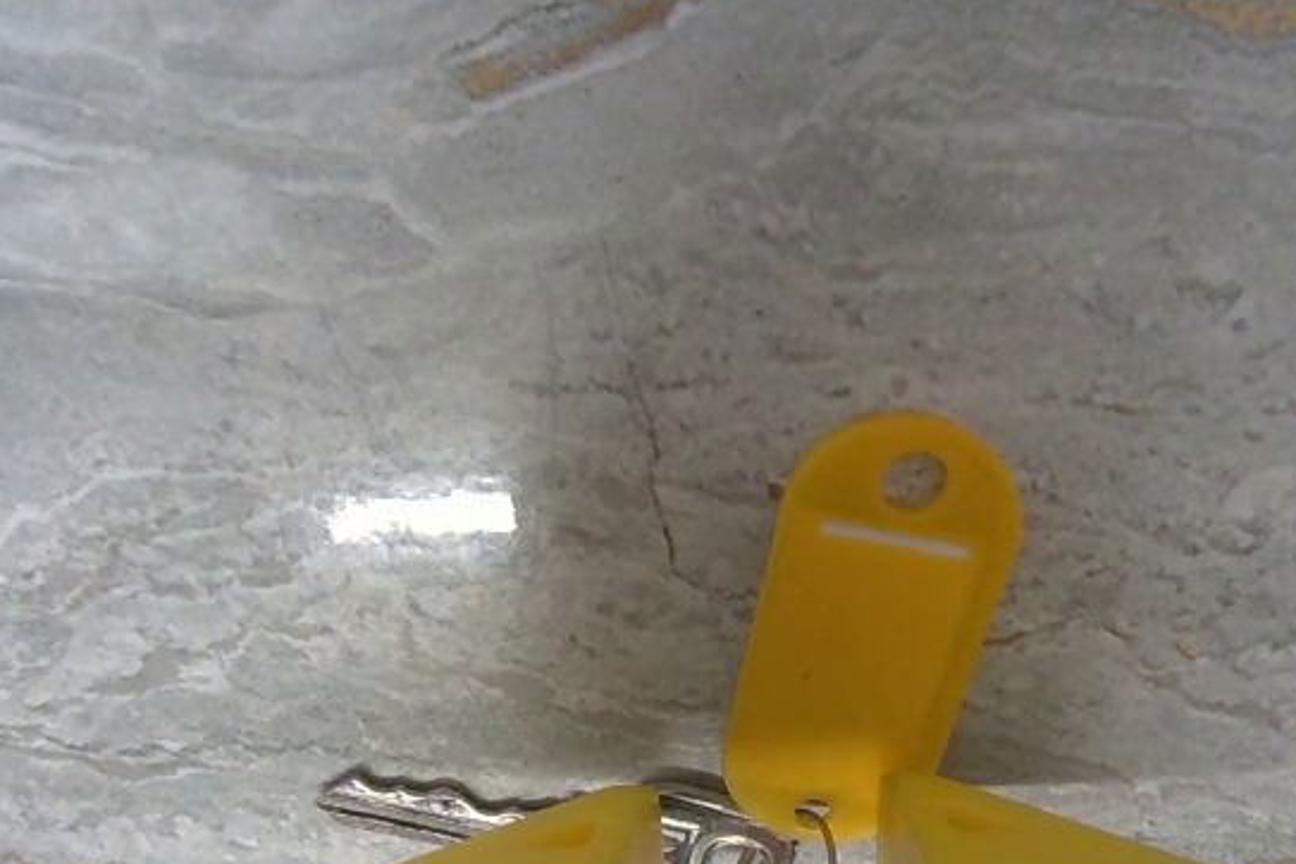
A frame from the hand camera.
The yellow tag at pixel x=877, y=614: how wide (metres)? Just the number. 0.022
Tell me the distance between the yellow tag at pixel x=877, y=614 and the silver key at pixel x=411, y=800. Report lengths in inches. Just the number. 2.3
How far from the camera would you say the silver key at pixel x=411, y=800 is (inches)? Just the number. 4.1
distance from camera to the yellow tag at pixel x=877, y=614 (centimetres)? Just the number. 8.8
